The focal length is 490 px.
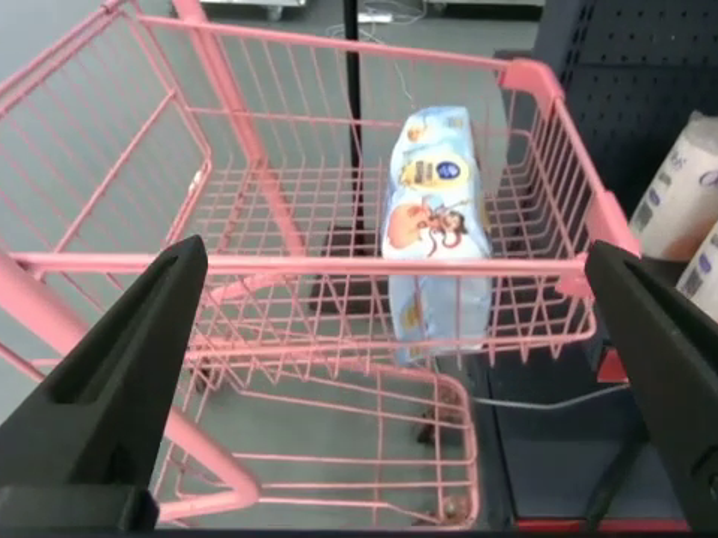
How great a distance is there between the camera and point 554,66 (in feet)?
1.981

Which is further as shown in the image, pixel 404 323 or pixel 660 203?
pixel 660 203

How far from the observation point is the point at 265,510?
0.799 metres

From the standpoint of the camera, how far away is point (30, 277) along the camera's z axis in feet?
0.930

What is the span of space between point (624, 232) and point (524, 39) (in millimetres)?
2126

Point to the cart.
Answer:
(334, 266)

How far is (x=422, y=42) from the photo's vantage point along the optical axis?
6.874 feet

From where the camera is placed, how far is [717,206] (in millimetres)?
519

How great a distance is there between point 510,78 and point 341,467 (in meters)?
0.660

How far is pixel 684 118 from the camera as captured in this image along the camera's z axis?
2.060ft

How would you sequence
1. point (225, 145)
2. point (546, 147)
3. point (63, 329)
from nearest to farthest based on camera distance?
point (63, 329) < point (546, 147) < point (225, 145)

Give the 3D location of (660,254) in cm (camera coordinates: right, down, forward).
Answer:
(35.7, -1.7, 58.5)

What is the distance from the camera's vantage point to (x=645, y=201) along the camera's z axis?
581 mm

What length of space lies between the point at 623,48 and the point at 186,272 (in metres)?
0.624

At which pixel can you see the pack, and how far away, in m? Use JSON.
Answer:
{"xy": [436, 209], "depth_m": 0.358}

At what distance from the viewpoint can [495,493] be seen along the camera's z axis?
0.766 meters

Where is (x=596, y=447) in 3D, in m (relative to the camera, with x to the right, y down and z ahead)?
(0.396, 0.299, 0.821)

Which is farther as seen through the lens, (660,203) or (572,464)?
(572,464)

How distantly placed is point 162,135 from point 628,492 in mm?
1617
